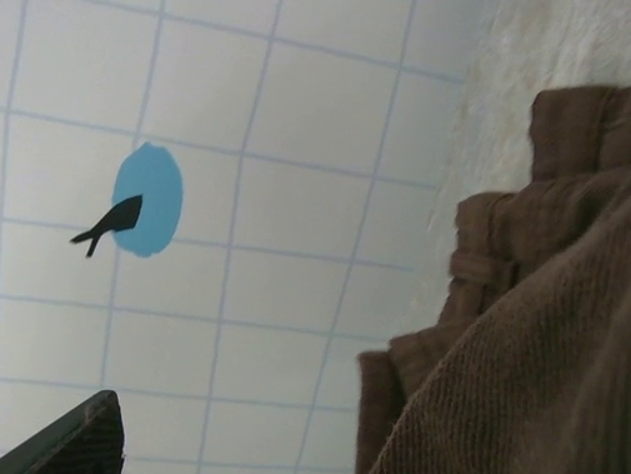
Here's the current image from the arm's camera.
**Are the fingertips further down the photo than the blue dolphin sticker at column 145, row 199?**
Yes.

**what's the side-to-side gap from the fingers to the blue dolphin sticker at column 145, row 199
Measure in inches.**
Left 5 in.

